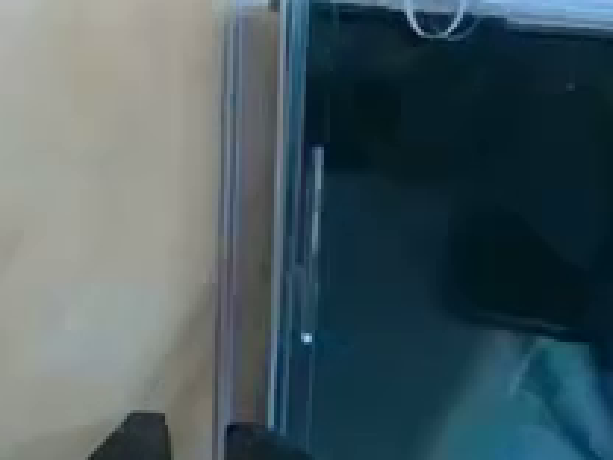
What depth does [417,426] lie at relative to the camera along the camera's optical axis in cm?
13.7

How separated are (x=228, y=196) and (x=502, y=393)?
5.7 cm

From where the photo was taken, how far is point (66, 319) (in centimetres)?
9.7

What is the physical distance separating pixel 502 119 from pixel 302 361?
4.6 cm

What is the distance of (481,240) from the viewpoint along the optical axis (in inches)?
5.58

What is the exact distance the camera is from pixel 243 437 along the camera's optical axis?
100mm

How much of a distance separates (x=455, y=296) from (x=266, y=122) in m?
0.040

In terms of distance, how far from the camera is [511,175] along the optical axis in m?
0.144

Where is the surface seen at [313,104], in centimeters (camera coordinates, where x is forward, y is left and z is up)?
(12.2, 0.0, 1.5)

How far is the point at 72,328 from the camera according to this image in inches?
3.83

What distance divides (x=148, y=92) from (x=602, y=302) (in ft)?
0.278

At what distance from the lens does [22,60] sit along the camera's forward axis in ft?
0.297

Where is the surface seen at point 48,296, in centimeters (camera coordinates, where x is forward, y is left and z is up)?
(9.5, 2.6, -0.7)

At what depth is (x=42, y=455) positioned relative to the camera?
96 mm

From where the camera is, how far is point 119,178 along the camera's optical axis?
101 mm

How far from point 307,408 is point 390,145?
3.6 centimetres

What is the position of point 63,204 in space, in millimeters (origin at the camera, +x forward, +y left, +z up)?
(95, 25, 3)
